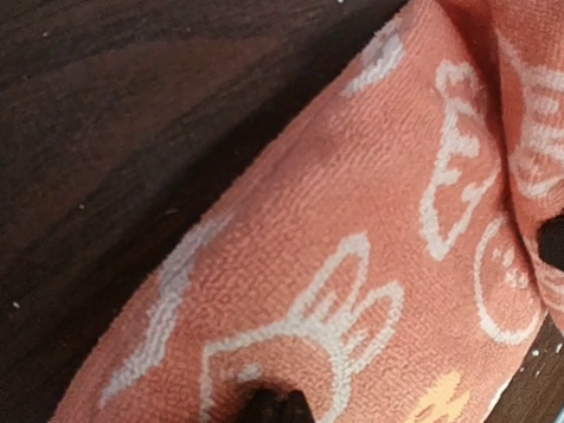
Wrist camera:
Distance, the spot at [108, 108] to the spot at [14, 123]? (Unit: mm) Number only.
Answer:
22
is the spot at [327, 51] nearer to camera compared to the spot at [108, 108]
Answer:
no
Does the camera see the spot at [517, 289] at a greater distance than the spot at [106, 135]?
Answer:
yes
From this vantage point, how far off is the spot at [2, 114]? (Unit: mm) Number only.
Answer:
70
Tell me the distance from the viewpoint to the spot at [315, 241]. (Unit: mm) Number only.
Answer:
81
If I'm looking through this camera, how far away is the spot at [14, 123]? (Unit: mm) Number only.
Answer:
71
